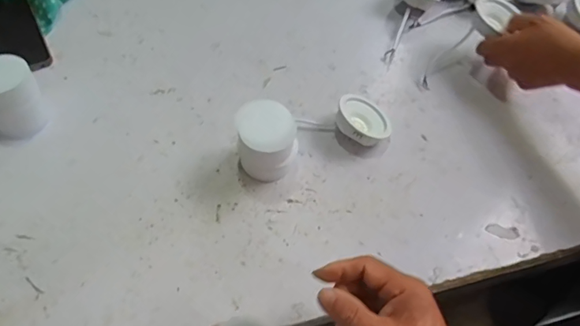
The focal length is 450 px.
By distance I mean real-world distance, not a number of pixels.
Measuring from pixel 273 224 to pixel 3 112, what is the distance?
13.23 inches

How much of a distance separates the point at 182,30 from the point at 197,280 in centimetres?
38.7

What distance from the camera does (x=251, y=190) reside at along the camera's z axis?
51.1 centimetres

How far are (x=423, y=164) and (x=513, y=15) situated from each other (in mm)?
230

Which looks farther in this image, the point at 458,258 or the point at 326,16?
the point at 326,16

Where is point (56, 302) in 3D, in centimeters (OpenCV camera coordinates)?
(-22.8, 13.6, 42.7)

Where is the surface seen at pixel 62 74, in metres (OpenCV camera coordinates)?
(-0.311, -0.121, 0.602)

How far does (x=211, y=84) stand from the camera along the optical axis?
1.984ft

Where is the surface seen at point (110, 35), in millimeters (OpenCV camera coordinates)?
(-265, -188, 655)

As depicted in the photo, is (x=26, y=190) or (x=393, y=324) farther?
(x=26, y=190)

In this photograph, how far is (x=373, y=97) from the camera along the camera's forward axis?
0.601m

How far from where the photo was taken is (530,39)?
0.537m

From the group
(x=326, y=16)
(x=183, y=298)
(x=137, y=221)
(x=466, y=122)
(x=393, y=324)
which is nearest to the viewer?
(x=393, y=324)

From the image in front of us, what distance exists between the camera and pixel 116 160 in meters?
0.524

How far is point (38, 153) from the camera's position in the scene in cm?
52.2

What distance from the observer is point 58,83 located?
1.940 feet

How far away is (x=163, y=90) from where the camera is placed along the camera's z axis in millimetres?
597

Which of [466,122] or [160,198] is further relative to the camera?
[466,122]

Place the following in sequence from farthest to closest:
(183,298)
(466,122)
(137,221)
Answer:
1. (466,122)
2. (137,221)
3. (183,298)

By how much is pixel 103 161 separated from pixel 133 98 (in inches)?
4.19

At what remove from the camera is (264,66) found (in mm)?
632

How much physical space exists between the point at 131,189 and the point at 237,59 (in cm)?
24.4

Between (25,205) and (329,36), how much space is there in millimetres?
464
